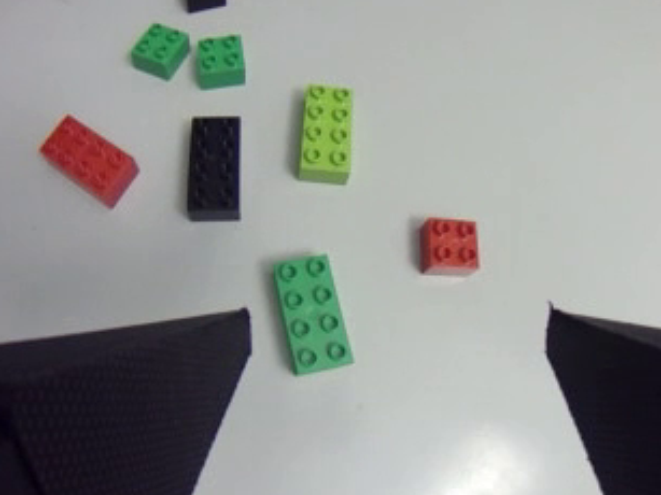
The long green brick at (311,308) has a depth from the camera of 266 millimeters.
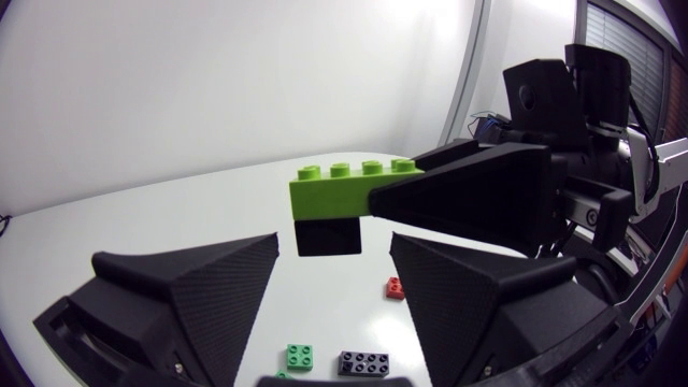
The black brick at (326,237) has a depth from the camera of 116 millimeters.
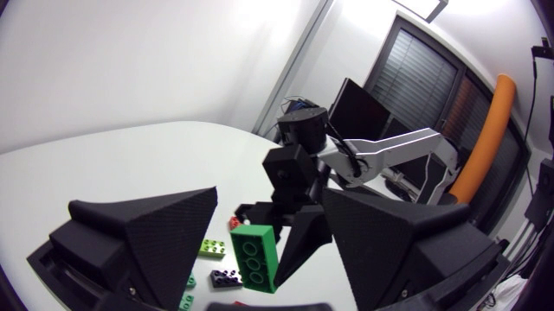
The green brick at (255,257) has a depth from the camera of 144 millimeters.
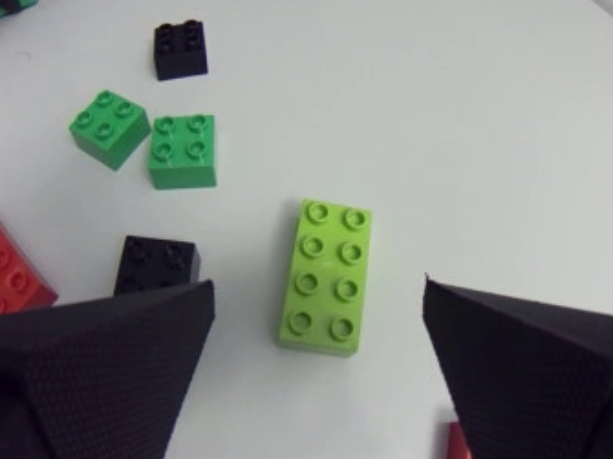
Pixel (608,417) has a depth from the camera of 42 millimeters.
